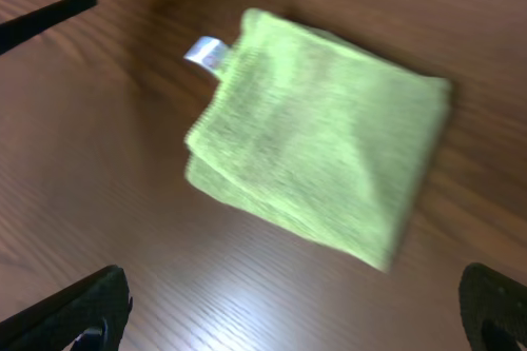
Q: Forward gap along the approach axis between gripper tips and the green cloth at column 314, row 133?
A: 0.140 m along the approach axis.
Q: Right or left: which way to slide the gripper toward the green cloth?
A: My answer: right.
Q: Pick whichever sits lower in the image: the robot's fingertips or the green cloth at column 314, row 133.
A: In the image, the robot's fingertips appear lower than the green cloth at column 314, row 133.
